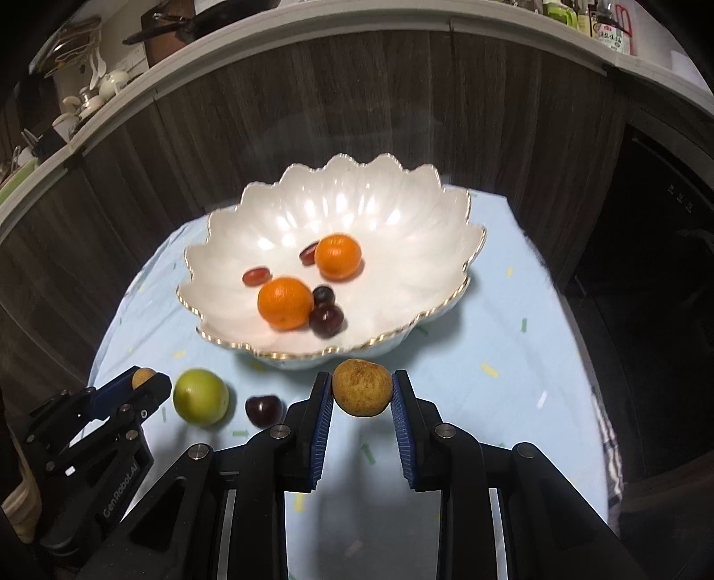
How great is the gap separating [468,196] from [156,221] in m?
0.78

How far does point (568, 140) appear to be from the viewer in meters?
0.38

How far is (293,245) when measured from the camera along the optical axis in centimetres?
32.2

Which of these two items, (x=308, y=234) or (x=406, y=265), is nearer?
(x=406, y=265)

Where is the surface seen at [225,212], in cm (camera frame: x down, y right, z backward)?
(-11.3, -16.2, -28.6)

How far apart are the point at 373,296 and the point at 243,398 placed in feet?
0.49

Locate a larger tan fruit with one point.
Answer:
(362, 387)

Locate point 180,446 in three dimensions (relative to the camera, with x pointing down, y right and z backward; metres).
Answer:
(0.122, -0.159, -0.180)

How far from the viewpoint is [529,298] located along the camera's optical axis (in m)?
0.23

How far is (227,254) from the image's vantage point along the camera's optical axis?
28.1cm

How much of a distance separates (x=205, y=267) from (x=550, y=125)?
2.128 ft

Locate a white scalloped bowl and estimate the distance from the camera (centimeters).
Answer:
[402,223], 30.4 centimeters

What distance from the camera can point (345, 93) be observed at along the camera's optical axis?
0.38 meters

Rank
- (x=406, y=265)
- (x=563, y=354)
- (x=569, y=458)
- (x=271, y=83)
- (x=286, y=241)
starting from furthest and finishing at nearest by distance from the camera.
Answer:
(x=271, y=83) → (x=286, y=241) → (x=406, y=265) → (x=563, y=354) → (x=569, y=458)

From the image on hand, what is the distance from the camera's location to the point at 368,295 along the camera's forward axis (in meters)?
0.26

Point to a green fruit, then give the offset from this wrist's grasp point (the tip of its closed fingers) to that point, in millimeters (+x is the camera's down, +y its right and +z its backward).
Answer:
(201, 396), offset (31, -121, -45)

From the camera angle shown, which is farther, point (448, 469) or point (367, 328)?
point (367, 328)

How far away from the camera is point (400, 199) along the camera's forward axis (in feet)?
1.00

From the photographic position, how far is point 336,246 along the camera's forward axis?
9.92 inches

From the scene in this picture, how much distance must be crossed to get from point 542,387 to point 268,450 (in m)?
0.20
